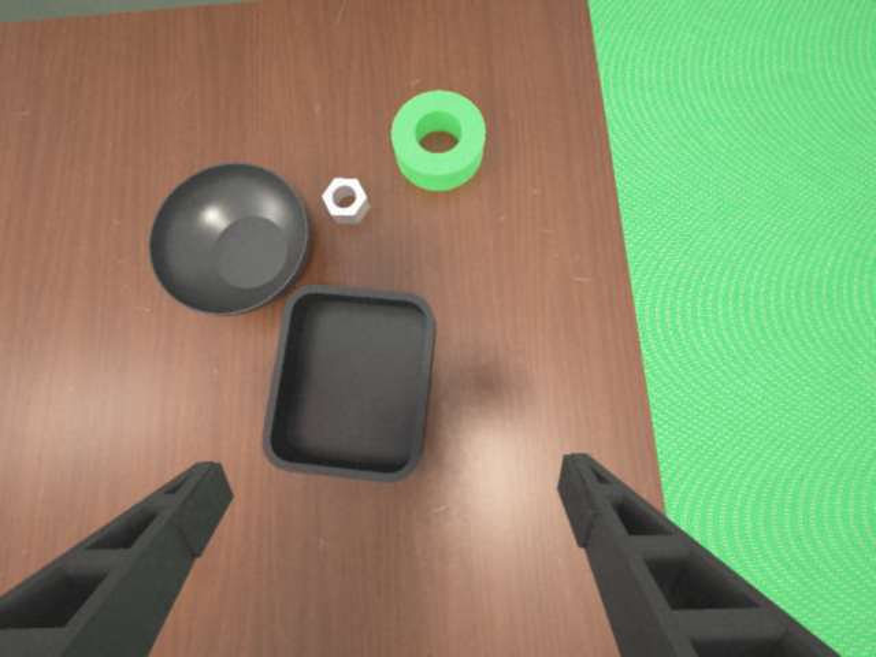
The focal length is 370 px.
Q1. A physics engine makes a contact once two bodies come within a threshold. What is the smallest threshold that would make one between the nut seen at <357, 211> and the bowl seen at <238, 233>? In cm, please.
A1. 1.5 cm

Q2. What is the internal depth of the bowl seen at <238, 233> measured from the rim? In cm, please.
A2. 2.6 cm

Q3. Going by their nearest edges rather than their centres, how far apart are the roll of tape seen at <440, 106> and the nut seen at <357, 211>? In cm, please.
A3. 3.1 cm

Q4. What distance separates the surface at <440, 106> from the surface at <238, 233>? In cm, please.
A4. 16.3 cm

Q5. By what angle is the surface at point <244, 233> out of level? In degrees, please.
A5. 0°

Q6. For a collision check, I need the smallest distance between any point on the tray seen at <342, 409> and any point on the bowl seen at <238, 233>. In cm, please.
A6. 0.5 cm

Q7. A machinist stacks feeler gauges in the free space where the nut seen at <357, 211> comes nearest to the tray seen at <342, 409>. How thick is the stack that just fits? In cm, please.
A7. 5.1 cm

